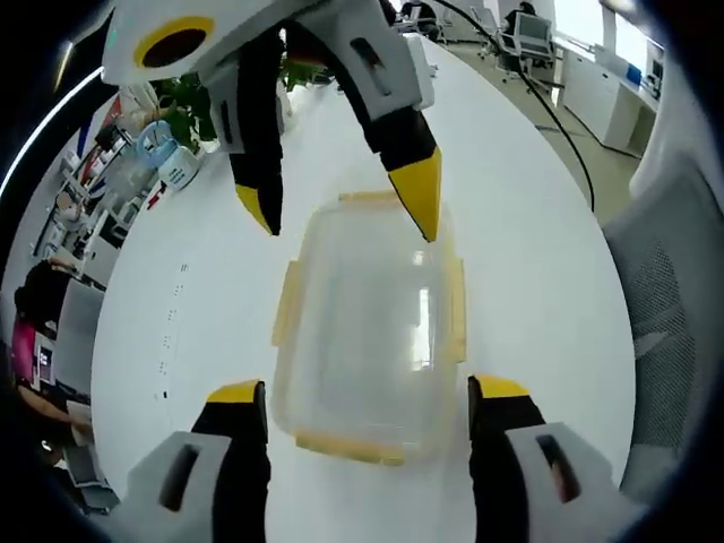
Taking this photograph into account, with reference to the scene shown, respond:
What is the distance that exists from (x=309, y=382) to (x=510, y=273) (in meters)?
0.212

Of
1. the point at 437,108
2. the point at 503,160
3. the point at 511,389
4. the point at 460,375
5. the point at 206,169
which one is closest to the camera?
the point at 511,389

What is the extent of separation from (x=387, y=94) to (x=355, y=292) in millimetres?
178

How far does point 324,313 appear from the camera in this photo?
0.222m

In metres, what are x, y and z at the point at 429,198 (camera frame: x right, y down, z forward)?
(0.027, -0.032, 0.098)

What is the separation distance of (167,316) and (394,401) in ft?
1.167

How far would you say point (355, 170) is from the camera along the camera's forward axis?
0.305 metres

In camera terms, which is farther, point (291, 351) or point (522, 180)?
point (522, 180)

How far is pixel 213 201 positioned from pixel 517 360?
51.1cm

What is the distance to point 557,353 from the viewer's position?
0.501ft

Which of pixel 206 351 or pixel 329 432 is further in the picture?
pixel 206 351

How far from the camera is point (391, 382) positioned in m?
0.181

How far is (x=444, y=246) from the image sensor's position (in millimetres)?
225

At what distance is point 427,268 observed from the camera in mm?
219

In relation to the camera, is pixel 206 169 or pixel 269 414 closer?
pixel 269 414

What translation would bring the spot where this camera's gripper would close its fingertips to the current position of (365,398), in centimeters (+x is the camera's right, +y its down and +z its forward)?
(0.2, 5.6, 5.5)

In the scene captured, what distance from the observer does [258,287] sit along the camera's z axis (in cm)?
25.4

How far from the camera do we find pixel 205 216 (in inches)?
14.09

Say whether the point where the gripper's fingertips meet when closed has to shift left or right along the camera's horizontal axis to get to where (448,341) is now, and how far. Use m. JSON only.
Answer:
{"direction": "right", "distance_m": 0.071}

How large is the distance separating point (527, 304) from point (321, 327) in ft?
0.631

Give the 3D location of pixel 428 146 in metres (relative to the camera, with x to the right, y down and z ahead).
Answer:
(0.024, -0.048, 0.082)

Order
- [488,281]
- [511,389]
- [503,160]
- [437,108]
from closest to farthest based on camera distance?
[511,389] → [488,281] → [503,160] → [437,108]

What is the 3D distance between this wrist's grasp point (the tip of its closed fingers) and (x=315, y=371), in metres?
0.096

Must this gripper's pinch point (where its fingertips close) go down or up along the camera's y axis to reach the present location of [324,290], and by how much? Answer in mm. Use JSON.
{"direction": "up", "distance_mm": 32}

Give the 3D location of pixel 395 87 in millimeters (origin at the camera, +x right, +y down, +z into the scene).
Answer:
(10, -66, 67)

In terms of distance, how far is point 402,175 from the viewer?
0.306 feet

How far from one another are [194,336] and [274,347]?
140 mm
